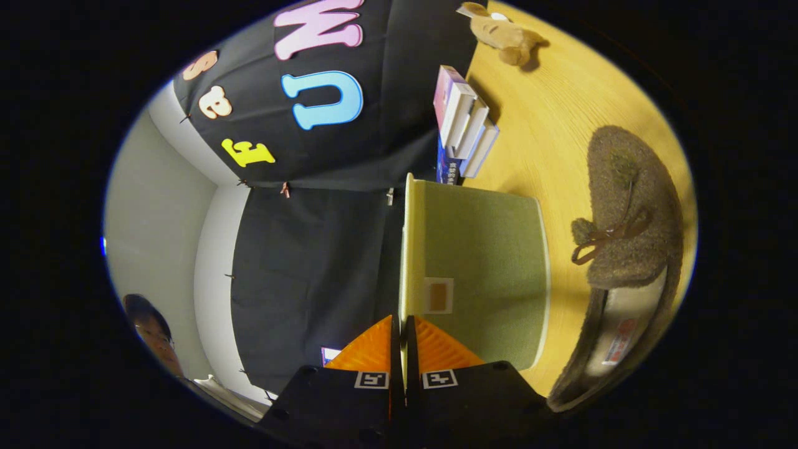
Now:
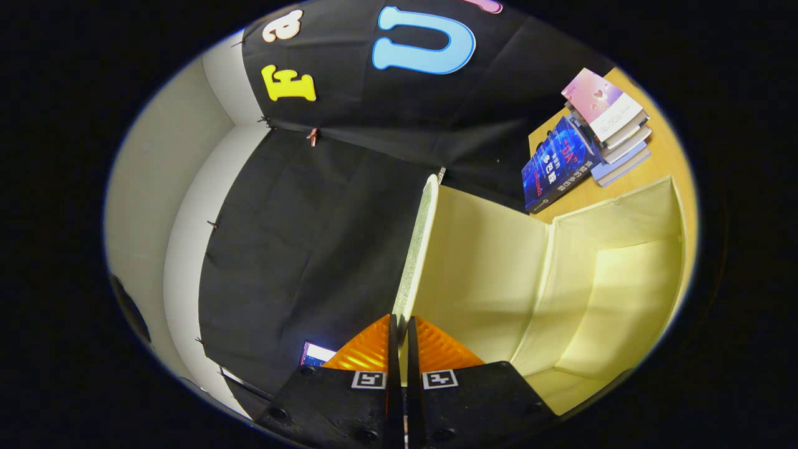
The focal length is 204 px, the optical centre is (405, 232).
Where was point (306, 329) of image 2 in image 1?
[322, 337]
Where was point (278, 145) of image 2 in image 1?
[261, 202]
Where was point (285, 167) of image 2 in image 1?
[272, 218]
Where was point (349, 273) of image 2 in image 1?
[343, 290]
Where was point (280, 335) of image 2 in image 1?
[306, 351]
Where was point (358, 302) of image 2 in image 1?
[356, 311]
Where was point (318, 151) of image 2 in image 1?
[293, 201]
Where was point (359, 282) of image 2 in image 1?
[352, 295]
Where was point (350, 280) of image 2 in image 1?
[345, 295]
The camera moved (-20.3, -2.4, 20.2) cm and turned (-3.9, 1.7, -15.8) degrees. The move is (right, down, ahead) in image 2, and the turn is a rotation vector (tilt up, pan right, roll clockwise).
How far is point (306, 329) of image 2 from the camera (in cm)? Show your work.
Same point in image 1: (322, 337)
Lens distortion: too large to triangulate
Estimated depth ≈ 78.8 cm
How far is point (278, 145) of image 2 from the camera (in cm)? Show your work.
Same point in image 1: (261, 202)
Lens distortion: too large to triangulate
Estimated depth ≈ 92.8 cm
